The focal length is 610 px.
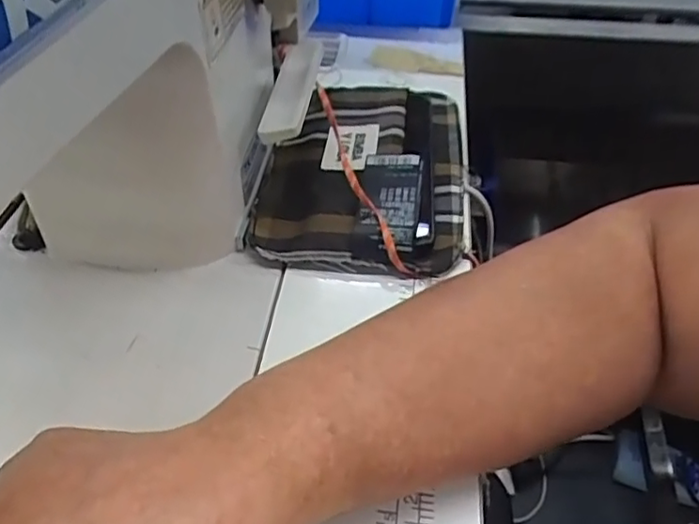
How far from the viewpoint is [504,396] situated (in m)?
0.24

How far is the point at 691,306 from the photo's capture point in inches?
10.32

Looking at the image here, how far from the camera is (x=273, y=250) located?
13.81 inches

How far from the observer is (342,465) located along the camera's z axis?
0.21 meters

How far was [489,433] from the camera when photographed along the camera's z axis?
0.23m

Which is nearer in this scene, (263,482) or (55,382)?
(263,482)

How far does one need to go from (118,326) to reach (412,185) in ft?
0.61

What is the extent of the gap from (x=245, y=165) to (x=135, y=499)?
8.52 inches

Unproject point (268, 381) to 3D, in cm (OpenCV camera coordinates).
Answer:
(-3.1, 4.5, 23.0)

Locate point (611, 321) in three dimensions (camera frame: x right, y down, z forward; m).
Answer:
(0.113, 0.026, 0.262)

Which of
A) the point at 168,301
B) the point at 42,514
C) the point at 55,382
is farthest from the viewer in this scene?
the point at 168,301

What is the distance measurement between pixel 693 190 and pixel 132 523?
0.28m

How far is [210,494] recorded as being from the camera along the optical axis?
18.9 centimetres

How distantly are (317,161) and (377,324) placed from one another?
6.80 inches

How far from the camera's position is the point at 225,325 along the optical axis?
325 mm

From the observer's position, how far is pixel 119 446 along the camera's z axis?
20.6 centimetres

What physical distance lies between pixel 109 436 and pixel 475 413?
0.440 feet

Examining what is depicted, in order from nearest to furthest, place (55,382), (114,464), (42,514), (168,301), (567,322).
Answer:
(42,514)
(114,464)
(567,322)
(55,382)
(168,301)

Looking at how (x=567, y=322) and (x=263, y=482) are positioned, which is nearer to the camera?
(x=263, y=482)

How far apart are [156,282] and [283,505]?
0.18 m

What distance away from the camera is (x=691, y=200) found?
29.2cm

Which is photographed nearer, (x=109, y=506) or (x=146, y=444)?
(x=109, y=506)

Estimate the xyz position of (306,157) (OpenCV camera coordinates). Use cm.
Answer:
(-2.9, -7.0, 40.8)
